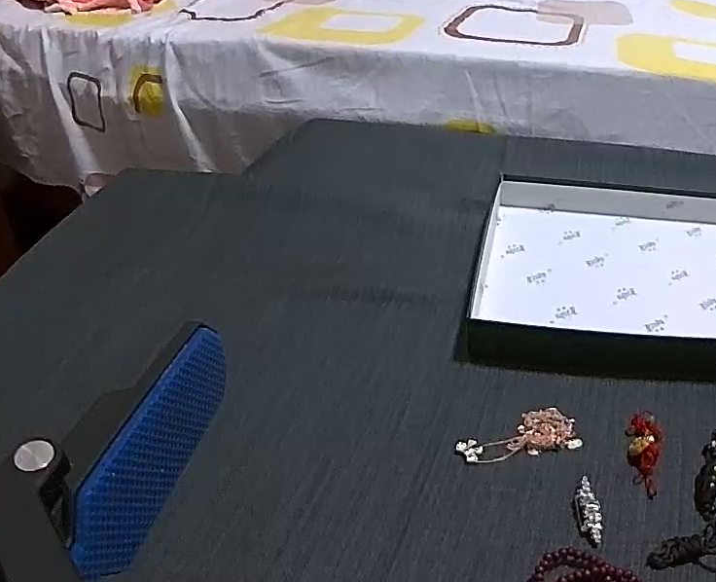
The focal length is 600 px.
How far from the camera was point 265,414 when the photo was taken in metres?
0.410

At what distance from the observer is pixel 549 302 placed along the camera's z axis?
0.467 m

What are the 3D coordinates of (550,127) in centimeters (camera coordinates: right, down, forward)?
(25.1, -21.1, 73.7)

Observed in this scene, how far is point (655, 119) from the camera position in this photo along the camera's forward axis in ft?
2.230

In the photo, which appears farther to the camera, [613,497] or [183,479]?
[183,479]

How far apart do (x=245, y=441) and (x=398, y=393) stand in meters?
0.110

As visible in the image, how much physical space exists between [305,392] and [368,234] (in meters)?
0.195

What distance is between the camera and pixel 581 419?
37.8cm

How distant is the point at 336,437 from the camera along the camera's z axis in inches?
15.43

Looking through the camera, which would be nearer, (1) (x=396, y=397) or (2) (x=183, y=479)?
(2) (x=183, y=479)

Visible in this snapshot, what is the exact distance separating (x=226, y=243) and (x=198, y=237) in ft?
0.106

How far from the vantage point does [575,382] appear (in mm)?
404

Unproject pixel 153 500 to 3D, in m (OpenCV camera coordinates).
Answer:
(-0.036, 0.037, 0.094)

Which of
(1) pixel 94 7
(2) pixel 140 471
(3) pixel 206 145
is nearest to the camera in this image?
(2) pixel 140 471

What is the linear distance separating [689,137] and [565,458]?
0.527 m

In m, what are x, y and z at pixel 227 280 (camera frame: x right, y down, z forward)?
(-0.115, -0.006, 0.521)

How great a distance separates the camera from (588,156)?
68.1cm

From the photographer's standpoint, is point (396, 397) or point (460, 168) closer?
point (396, 397)

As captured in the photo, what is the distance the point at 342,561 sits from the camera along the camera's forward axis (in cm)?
32.2

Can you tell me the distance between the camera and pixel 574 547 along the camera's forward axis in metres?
0.310

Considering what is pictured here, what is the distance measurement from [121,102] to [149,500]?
3.366ft

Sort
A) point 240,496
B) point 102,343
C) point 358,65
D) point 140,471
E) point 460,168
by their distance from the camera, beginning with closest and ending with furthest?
1. point 140,471
2. point 240,496
3. point 102,343
4. point 460,168
5. point 358,65

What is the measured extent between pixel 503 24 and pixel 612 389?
702mm
